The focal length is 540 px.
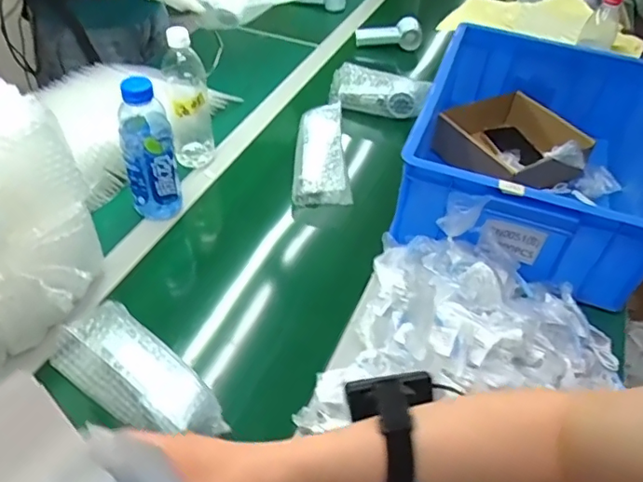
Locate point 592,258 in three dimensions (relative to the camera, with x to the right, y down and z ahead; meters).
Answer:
(0.348, 0.022, 0.691)

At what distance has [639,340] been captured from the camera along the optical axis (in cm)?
149.8

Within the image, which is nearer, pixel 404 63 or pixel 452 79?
pixel 452 79

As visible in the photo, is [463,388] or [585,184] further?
[585,184]

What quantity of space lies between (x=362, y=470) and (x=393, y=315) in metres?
0.27

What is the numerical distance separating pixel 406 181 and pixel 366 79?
1.279 feet

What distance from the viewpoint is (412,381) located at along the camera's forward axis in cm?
42.5

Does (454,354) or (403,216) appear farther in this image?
(403,216)

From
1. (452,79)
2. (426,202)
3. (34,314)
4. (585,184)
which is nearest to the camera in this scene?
(34,314)

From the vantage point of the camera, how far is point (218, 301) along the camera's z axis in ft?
3.68

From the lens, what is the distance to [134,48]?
1183 mm

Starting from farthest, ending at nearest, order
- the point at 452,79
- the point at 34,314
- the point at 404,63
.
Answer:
the point at 404,63 → the point at 452,79 → the point at 34,314

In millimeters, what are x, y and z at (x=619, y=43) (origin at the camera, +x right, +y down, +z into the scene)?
(657, -437, 1184)

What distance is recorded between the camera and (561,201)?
63.8 cm

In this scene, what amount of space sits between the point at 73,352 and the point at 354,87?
0.69 meters

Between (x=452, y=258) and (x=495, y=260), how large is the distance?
0.06 meters

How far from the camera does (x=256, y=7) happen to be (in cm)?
103.0

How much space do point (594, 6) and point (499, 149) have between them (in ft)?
1.97

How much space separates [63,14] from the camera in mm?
1041

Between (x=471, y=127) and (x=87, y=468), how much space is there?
885 mm

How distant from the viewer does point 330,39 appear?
122.7cm

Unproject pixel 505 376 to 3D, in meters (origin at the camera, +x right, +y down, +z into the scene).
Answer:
(0.188, 0.138, 0.548)

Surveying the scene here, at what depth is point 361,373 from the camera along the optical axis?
1.965 feet
